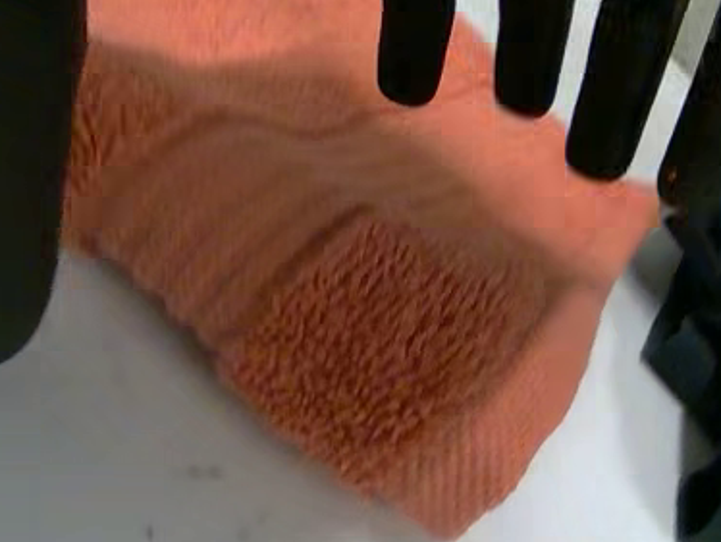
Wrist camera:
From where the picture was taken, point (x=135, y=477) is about 0.112 m away.
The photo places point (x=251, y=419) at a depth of 0.128 m.
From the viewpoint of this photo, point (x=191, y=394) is 0.127 m away.
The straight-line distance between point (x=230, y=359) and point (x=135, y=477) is 0.027 m.
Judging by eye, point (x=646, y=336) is 0.234 m from the camera.
